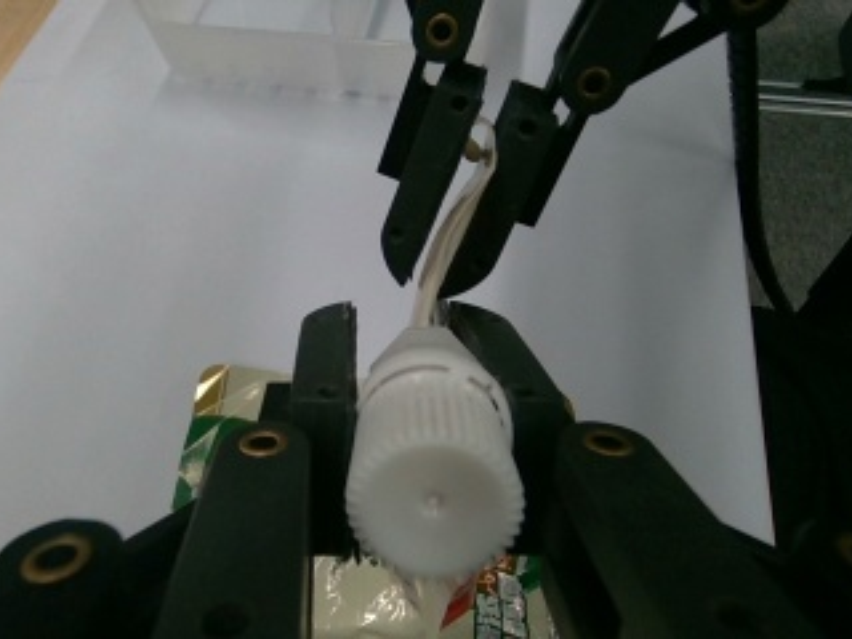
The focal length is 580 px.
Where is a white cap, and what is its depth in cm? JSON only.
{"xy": [432, 491], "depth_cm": 7.1}
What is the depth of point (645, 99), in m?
0.356
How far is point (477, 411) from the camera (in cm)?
7.5
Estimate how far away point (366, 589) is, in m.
0.235
